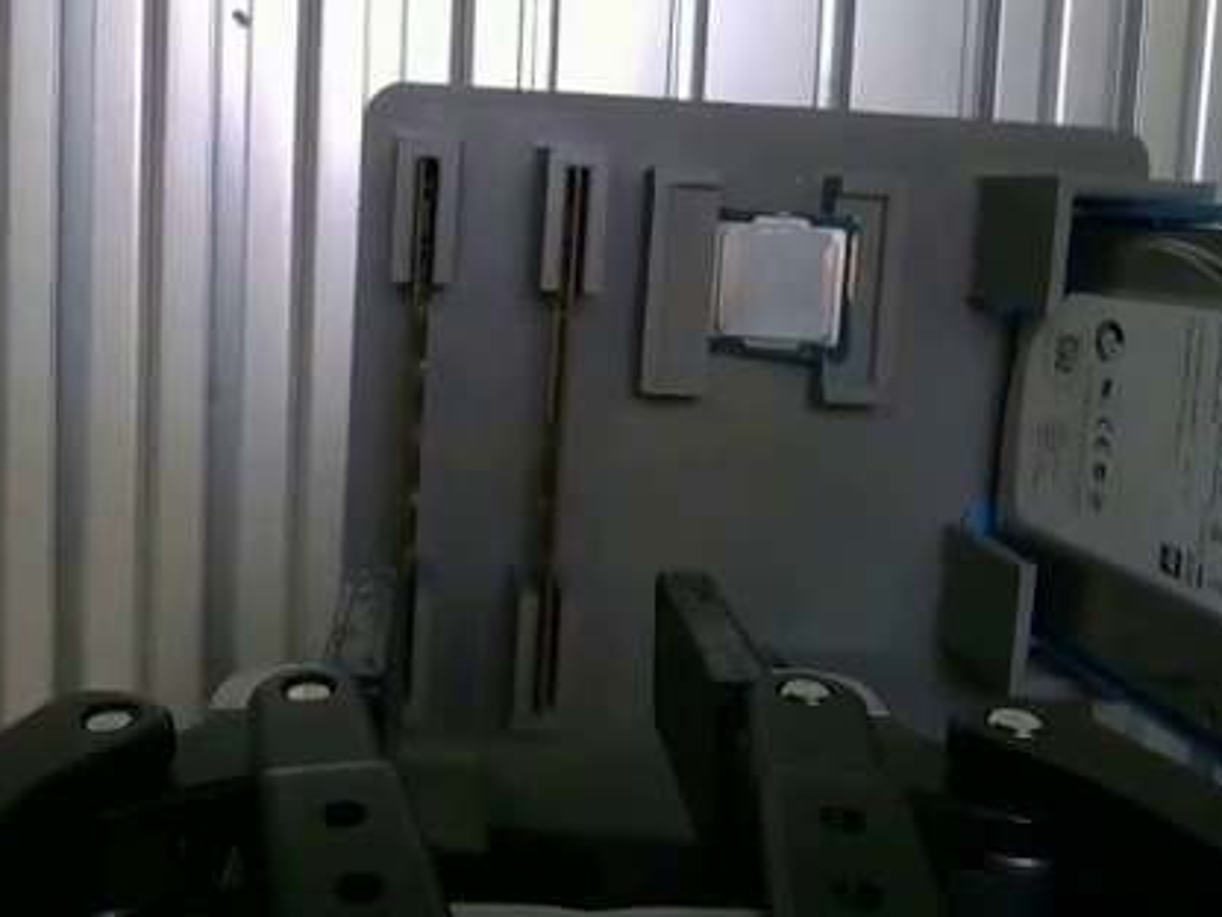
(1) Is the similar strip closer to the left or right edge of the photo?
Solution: left
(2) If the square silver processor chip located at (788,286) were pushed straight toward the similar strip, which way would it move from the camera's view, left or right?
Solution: left
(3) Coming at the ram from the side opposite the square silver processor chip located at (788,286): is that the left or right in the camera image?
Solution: left
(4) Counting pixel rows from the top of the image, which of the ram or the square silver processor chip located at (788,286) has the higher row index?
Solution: the ram
